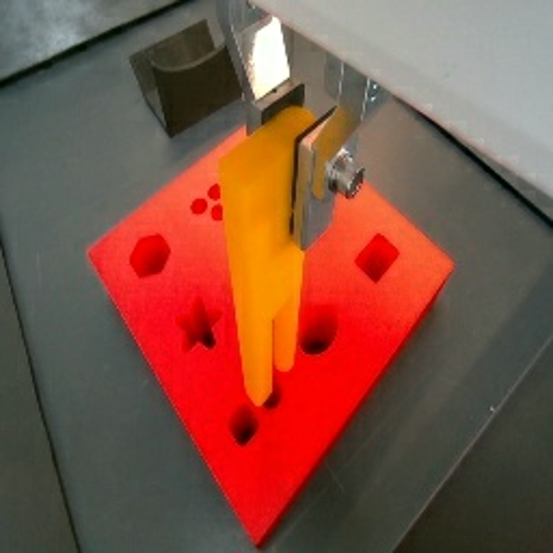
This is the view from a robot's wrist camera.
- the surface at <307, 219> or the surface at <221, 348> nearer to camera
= surface at <307, 219>
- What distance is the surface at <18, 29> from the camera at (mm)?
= 486
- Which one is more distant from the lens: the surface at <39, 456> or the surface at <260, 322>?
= surface at <39, 456>
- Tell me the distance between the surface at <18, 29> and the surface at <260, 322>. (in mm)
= 559
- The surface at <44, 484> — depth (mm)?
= 253
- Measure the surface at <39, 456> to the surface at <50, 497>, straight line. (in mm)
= 27
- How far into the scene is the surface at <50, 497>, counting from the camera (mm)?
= 251
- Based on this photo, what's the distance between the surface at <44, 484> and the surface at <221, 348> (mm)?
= 154
